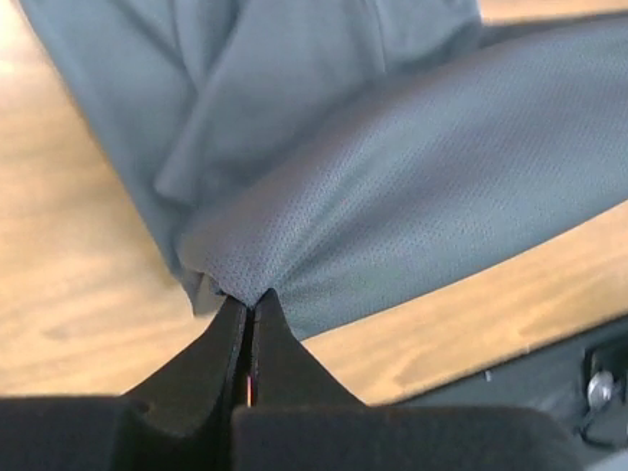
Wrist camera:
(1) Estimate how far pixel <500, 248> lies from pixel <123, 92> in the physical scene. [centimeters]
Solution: 18.5 centimeters
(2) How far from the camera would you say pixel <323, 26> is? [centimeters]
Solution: 29.2 centimeters
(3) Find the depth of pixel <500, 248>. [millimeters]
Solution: 158 millimeters
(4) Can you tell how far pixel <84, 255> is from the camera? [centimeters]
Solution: 26.7 centimeters
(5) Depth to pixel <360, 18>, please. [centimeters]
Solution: 29.9 centimeters
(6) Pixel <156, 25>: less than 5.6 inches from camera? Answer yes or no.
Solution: No
